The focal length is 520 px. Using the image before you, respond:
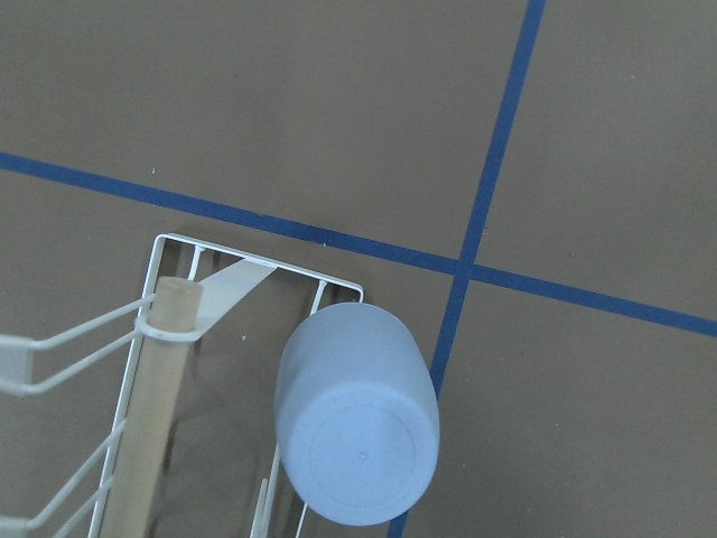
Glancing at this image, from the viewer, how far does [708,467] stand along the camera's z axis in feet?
1.134

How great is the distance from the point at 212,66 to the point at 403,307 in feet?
0.623

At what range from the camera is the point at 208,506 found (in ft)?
1.159

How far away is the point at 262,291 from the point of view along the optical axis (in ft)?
1.093

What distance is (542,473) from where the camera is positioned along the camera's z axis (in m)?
0.348

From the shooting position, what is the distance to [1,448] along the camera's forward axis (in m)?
0.351

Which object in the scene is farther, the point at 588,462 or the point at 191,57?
the point at 588,462

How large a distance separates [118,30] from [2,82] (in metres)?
0.080

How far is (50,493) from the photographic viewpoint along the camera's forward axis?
0.355m

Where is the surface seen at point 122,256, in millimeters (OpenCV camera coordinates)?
(-151, -10, 332)

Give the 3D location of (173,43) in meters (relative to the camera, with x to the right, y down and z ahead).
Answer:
(-0.112, -0.138, 0.314)

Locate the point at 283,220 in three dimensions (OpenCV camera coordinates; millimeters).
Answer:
(-47, -32, 328)

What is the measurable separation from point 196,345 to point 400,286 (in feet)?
0.452

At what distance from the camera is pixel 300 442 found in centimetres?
18.3

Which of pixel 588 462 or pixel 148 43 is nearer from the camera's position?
pixel 148 43

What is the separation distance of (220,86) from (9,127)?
0.444ft

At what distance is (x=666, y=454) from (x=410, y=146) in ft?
0.868

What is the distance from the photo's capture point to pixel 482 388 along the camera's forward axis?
34.1 cm

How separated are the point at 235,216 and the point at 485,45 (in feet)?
0.605

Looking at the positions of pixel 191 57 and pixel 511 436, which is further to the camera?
pixel 511 436

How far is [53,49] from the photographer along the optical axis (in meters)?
0.316
